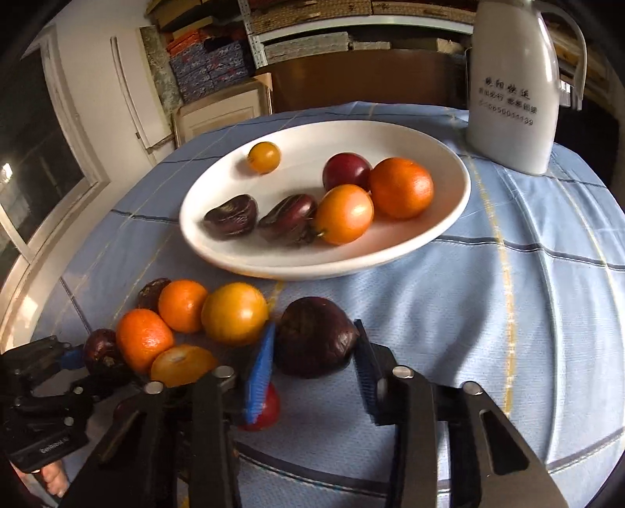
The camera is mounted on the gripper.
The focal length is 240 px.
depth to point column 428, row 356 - 4.4 in
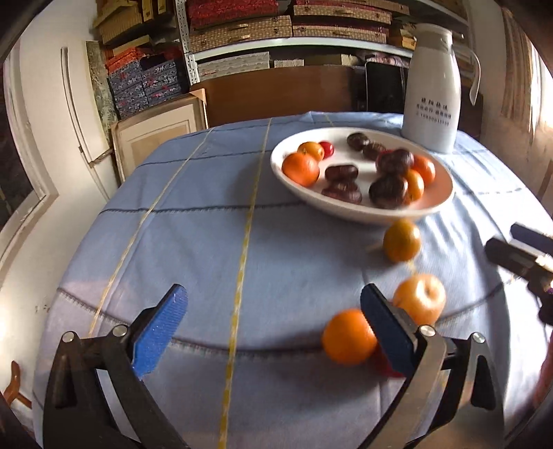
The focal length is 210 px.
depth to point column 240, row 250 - 8.1 in
